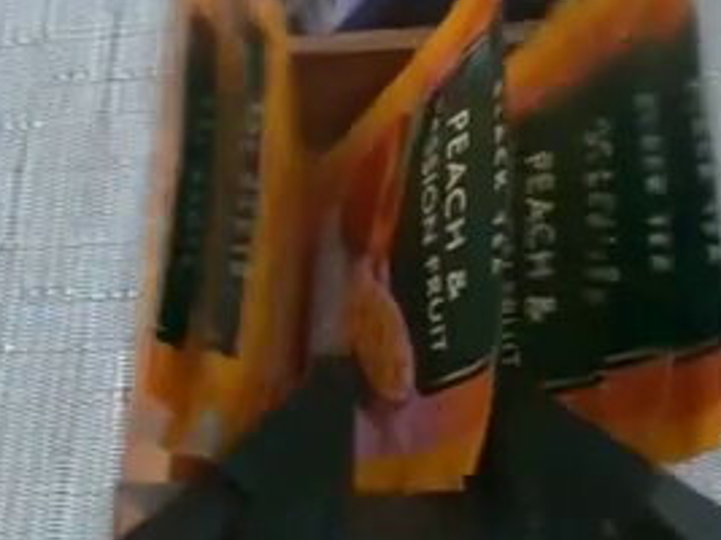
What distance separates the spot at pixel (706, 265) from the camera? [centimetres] 10.7 centimeters
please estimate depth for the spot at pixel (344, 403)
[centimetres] 9.3 centimeters
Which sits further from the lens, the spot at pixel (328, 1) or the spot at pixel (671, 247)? The spot at pixel (328, 1)
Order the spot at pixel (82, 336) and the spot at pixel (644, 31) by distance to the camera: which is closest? The spot at pixel (644, 31)
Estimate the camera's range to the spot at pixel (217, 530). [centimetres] 6.6 centimeters
